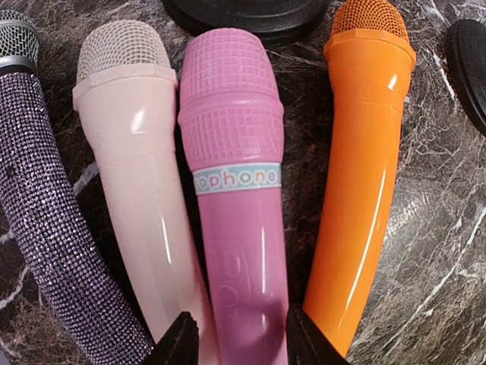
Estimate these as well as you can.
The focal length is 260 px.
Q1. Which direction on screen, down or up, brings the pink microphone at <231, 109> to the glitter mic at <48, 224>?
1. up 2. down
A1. 2. down

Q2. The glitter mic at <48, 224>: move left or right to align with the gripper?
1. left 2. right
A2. 2. right

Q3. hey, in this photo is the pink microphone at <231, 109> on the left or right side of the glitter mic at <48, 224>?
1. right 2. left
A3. 1. right

